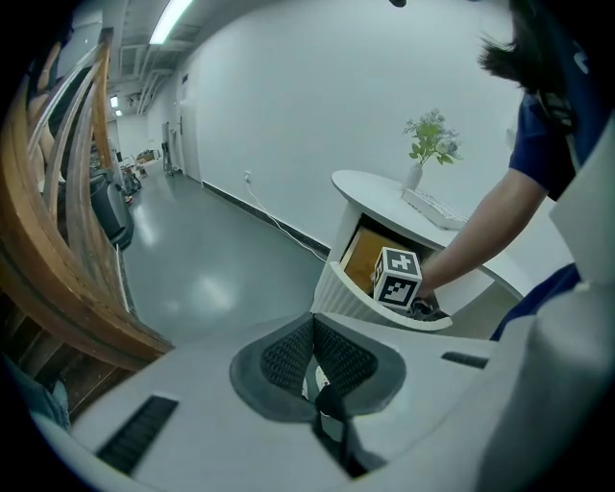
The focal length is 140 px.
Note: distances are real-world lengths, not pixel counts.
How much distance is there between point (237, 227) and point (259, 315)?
939mm

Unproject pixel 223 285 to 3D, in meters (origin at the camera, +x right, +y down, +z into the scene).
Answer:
(-0.617, 0.306, 0.916)

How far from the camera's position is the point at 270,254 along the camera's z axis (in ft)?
3.94

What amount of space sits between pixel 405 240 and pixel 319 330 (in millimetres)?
447

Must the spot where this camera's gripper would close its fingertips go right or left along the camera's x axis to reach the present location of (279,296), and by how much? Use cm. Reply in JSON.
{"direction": "left", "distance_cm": 22.1}

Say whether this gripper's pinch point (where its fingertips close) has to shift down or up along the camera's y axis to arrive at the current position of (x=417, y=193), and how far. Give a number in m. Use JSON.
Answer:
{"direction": "up", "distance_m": 0.214}

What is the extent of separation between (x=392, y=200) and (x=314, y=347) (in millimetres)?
420

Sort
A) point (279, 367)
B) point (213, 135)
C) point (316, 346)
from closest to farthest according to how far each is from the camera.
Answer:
point (279, 367)
point (316, 346)
point (213, 135)

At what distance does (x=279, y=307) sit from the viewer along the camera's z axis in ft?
2.91

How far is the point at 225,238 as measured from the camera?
4.084 ft

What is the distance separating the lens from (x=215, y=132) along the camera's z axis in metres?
1.28

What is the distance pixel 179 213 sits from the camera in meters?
1.37

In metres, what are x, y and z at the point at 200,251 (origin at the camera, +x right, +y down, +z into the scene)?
(-0.957, 0.074, 1.084)

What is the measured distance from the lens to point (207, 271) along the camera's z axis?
96.6 cm

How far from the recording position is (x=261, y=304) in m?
0.88

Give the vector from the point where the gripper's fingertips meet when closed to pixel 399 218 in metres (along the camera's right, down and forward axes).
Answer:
(0.186, -0.107, 0.177)

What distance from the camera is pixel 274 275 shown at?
105.6 centimetres

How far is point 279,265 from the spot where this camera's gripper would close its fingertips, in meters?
1.06

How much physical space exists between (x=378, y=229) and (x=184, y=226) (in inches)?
69.40

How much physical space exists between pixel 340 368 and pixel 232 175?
1855 millimetres

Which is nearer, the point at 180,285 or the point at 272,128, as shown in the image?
the point at 180,285

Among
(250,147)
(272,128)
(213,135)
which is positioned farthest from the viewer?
(213,135)

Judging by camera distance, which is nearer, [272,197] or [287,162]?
[287,162]

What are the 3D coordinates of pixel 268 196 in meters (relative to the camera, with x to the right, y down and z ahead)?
(-0.396, -0.440, 1.309)

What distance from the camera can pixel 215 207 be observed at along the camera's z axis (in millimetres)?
1576

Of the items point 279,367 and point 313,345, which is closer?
point 279,367

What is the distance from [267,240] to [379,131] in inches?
46.89
